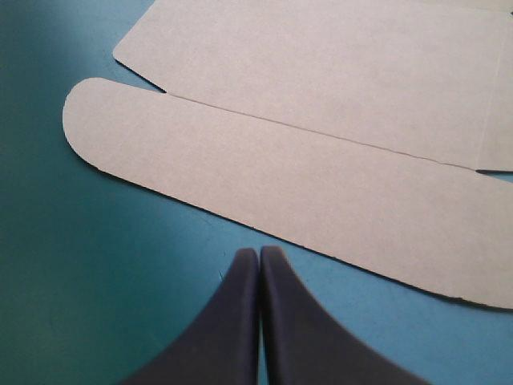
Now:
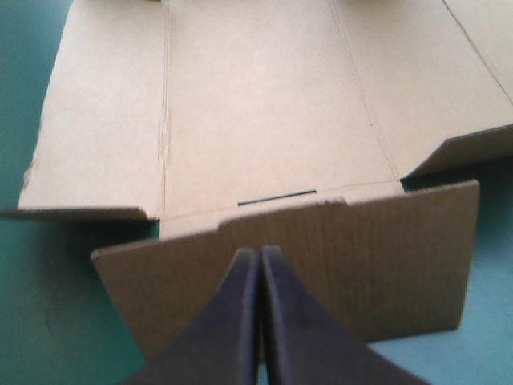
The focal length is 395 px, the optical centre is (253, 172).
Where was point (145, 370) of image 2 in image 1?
on the gripper
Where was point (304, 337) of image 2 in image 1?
on the gripper
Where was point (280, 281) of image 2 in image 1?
on the gripper
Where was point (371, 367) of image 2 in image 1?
on the gripper
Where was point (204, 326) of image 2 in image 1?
on the gripper
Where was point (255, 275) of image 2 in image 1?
on the gripper
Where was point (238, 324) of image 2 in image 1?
on the gripper
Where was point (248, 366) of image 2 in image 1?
on the gripper
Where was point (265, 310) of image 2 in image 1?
on the gripper
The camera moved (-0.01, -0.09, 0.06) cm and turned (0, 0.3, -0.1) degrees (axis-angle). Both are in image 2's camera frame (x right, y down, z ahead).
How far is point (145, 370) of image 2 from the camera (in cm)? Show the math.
In image 1: it moves with the camera, so can't triangulate
Depth ≈ 6.2 cm
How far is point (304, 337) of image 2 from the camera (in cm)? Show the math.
In image 1: it moves with the camera, so can't triangulate
Depth ≈ 7.2 cm
